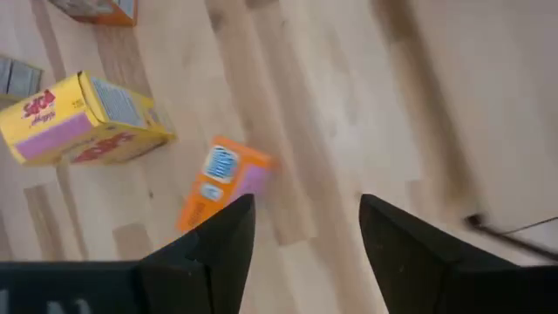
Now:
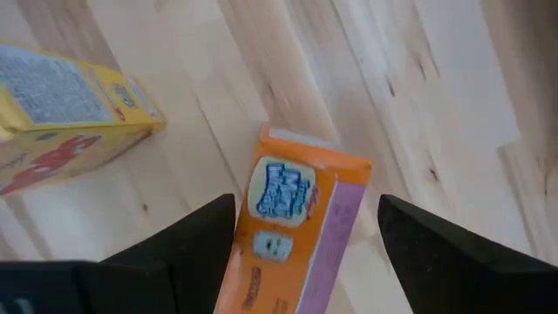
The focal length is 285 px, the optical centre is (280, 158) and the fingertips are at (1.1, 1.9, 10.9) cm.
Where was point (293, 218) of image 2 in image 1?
[225, 179]
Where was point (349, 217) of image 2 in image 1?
[258, 186]
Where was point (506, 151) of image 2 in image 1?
[412, 184]
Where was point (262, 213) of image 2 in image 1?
[209, 173]
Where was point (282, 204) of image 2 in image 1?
[220, 170]
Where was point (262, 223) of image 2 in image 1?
[208, 178]
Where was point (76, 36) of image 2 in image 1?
[130, 77]
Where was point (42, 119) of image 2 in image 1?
[112, 118]
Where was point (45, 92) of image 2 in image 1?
[114, 105]
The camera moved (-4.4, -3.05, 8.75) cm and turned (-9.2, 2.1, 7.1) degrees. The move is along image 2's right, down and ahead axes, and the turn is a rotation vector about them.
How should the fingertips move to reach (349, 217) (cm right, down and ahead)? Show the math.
Match in image 1: (258, 186)
Lens distortion: small
Corrected for the turn = (258, 186) rotated by (9.2, -2.1, -7.1) degrees = (248, 143)
Parallax in x = 248 - 349 = -101 px
Pixels from centre = 248 - 280 = -32 px
Depth = (focal length * move right - pixels from centre * move ahead) / parallax = (285 * (-4.4) - (-32) * 8.75) / (-101) = (-1254 - (-280)) / (-101) = -974 / (-101) = 9.6 cm
Right of the camera = (x - centre x) * depth / focal length = (349 - 280) * 9.6 / 285 = 2.3 cm
Down from the camera = (y - centre y) * depth / focal length = (217 - 158) * 9.6 / 285 = 2.0 cm
Offset = (right, down, depth) - fingertips = (2.3, 2.0, 9.6) - (1.1, 1.9, 10.9) = (1.2, 0.1, -1.3) cm
Would closing now pinch that exact spot? yes
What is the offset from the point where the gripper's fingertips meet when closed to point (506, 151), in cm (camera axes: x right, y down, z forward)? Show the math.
Match in image 1: (412, 184)
Lens distortion: small
Corrected for the turn = (412, 184) rotated by (9.2, -2.1, -7.1) degrees = (399, 123)
Parallax in x = 399 - 506 = -107 px
Pixels from centre = 399 - 280 = 119 px
Depth = (focal length * move right - pixels from centre * move ahead) / parallax = (285 * (-4.4) - 119 * 8.75) / (-107) = (-1254 - 1041.25) / (-107) = -2295.25 / (-107) = 21.5 cm
Right of the camera: about 17.3 cm
Down from the camera: about -0.5 cm
Offset = (right, down, depth) - fingertips = (17.3, -0.5, 21.5) - (1.1, 1.9, 10.9) = (16.2, -2.4, 10.6) cm
Would closing now pinch that exact spot? no
